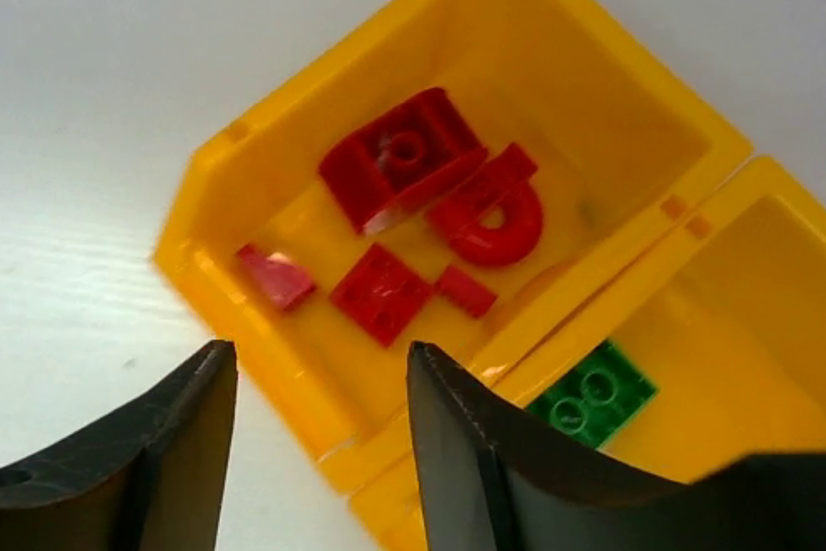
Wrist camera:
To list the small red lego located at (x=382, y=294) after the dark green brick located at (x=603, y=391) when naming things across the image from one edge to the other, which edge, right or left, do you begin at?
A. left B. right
B.

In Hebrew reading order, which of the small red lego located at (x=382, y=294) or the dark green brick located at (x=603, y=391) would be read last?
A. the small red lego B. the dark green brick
A.

